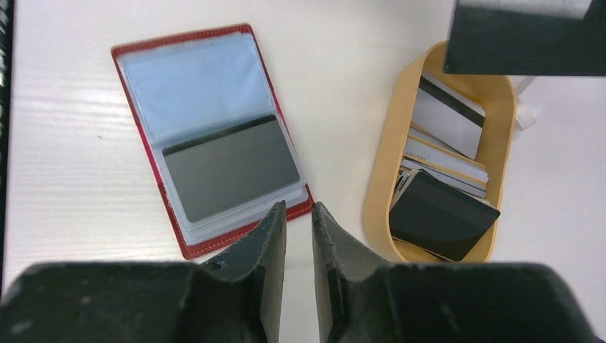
**Question:** Am I right that pixel (558, 255) is closer to the camera than the table at (72, 215), or not?
**Answer:** No

**Question:** So how far away from us is pixel (306, 121) in this picture?
**Answer:** 254 mm

**Question:** Please tell me the depth of pixel (145, 269) as seen from the camera.
**Answer:** 34 mm

**Question:** Range to the black card at (439, 215)?
**Answer:** 233 mm

